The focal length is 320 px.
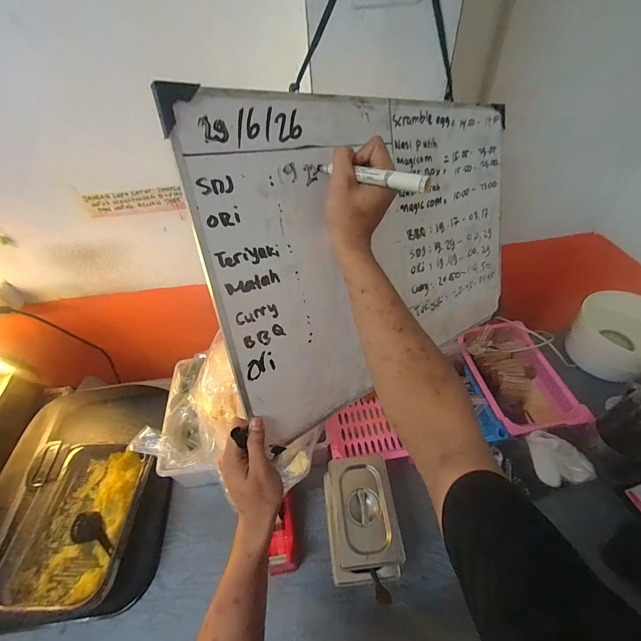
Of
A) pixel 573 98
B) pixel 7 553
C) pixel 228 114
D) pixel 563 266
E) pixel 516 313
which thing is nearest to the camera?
pixel 228 114

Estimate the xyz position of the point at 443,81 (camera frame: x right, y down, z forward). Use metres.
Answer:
(0.180, -0.348, 0.473)

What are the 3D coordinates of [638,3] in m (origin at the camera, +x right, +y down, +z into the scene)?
(0.791, -0.790, 0.808)

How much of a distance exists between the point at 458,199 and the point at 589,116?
0.825m

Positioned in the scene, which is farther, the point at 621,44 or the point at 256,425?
the point at 621,44

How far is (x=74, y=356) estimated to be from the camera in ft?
3.424

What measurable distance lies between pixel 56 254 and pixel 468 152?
0.979m

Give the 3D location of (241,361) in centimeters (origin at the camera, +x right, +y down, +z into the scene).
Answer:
(-8.7, 4.4, 35.5)

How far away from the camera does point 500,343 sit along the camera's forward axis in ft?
2.799

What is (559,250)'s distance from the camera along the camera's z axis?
1.141 metres

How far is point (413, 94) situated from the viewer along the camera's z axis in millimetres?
482

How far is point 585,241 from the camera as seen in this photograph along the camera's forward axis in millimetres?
1064

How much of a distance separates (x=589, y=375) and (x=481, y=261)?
20.31 inches

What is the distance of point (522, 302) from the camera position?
1.279 meters

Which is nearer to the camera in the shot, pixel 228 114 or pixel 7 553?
pixel 228 114

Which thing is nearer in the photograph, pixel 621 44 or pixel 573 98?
pixel 621 44

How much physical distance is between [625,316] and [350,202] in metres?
0.871

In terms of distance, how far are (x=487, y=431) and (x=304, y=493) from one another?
0.443 metres

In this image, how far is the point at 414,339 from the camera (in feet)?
1.143

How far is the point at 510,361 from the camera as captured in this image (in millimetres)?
816

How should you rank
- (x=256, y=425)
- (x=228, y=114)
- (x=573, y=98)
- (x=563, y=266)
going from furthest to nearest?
(x=563, y=266)
(x=573, y=98)
(x=256, y=425)
(x=228, y=114)

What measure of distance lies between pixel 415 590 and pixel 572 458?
40.7cm

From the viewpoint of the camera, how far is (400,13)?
0.417 m
